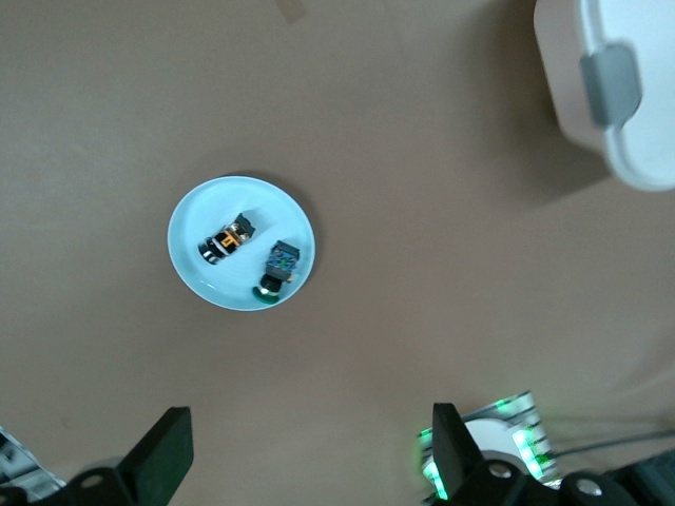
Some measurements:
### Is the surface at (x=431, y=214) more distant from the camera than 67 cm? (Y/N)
N

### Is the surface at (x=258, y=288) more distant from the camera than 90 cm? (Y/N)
N

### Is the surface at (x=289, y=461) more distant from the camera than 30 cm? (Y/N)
Y

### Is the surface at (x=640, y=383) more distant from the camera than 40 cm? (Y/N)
Y

